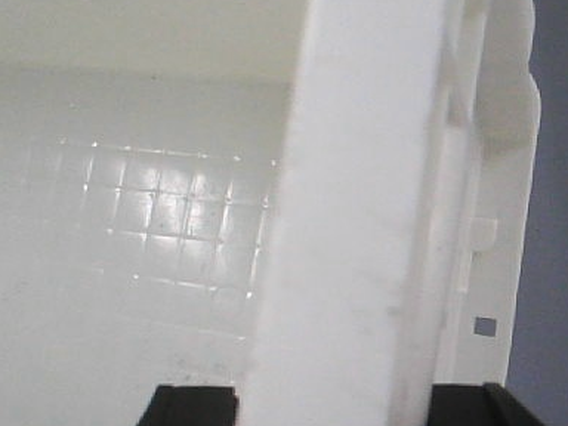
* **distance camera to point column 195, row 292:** 33.4 centimetres.
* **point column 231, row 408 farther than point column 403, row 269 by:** 2.3 centimetres.
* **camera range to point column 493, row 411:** 10.0 centimetres.
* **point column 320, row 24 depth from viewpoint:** 8.6 centimetres.
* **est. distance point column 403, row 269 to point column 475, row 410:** 3.5 centimetres.
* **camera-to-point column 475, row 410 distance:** 10.0 centimetres.
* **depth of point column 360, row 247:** 7.8 centimetres.
